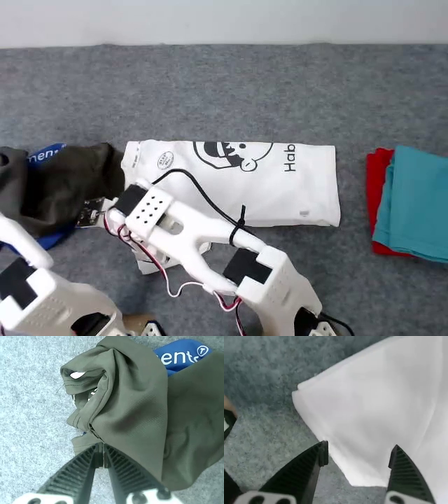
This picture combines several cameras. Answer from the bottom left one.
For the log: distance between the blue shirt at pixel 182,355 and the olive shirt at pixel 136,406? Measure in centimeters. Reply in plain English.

roughly 9.3 cm

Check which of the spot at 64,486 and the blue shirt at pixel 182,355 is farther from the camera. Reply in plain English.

It's the blue shirt at pixel 182,355.

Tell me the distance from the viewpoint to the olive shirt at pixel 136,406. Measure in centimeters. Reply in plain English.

13.6 cm from the camera.

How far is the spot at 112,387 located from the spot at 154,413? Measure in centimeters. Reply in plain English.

Roughly 4.4 cm.

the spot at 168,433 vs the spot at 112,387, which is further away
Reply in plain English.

The spot at 168,433 lies farther out.

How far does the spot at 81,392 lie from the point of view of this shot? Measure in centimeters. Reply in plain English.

Somewhere near 19.7 cm.

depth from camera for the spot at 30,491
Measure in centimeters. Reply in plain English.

28.0 cm, roughly.

